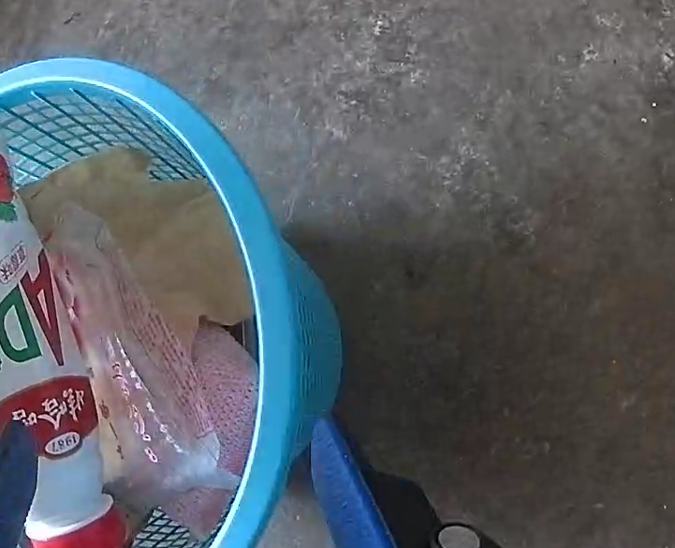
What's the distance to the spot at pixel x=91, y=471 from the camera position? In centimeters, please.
Roughly 19.9 centimeters.
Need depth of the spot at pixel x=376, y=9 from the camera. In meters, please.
Somewhere near 0.411 meters.
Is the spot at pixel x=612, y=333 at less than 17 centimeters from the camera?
no
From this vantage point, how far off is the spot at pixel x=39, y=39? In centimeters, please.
The camera is 50.9 centimeters from the spot at pixel x=39, y=39.
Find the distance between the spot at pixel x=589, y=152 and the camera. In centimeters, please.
Around 36.0 centimeters.
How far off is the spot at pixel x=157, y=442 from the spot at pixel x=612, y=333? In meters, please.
Roughly 0.286 meters.
